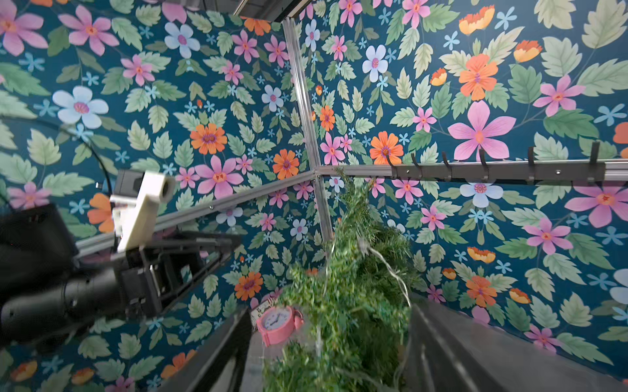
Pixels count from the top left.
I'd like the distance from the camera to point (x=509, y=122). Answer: 43.8 cm
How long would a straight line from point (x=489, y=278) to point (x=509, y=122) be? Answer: 36.4 cm
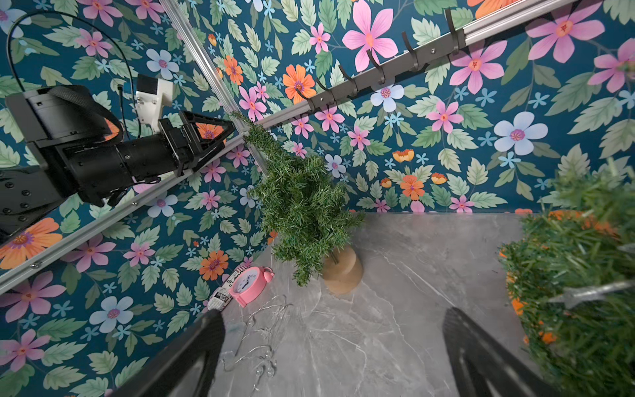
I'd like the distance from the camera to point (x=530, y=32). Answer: 36.8 cm
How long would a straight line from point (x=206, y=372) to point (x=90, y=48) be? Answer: 89.5 cm
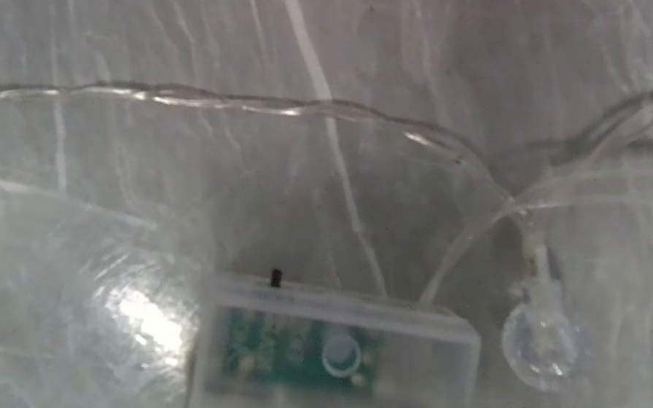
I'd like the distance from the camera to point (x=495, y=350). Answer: 10.7 cm
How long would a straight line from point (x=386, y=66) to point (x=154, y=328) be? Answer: 7.1 cm
